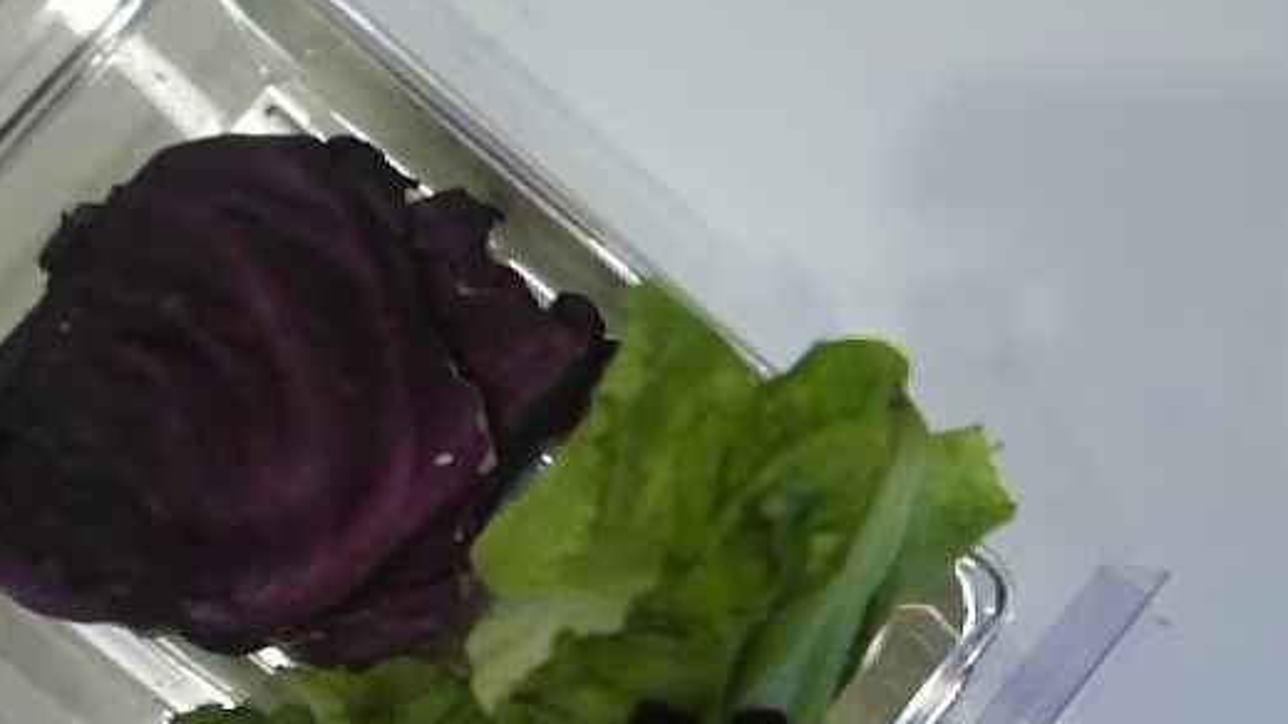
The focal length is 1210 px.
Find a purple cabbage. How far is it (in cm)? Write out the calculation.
Position in the image: (279, 383)
Edge pixels: (132, 625), (393, 171)
Apparent span = √((393 − 132)² + (625 − 171)²) = 524 px
Real span ≈ 10.2 cm
Depth = focal length × real span / apparent span = 1210 × 10.2 / 524 = 23.6 cm
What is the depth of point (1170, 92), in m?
0.29
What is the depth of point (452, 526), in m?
0.23
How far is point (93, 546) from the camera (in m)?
0.23
